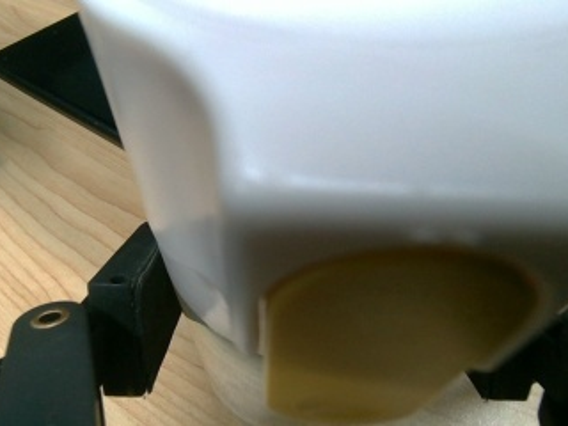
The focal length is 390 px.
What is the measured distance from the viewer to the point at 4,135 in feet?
0.735

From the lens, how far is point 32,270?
165 mm

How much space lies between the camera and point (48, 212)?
18.6 centimetres

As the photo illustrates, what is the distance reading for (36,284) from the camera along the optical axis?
0.161 meters

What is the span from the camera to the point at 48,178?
201mm

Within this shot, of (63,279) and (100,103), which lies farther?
(100,103)

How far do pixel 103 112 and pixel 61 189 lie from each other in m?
0.055

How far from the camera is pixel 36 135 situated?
22.4cm

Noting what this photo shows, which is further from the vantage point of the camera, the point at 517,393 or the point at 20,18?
the point at 20,18

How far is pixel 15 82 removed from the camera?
247 mm

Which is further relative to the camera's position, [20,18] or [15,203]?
[20,18]

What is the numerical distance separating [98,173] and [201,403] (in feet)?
0.439

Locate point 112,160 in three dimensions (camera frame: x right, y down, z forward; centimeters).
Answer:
(-9.5, -2.9, 21.0)

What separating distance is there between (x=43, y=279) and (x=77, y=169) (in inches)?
2.70

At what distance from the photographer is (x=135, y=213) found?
0.186m

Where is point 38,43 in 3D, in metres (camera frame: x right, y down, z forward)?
(-0.179, -0.124, 0.272)
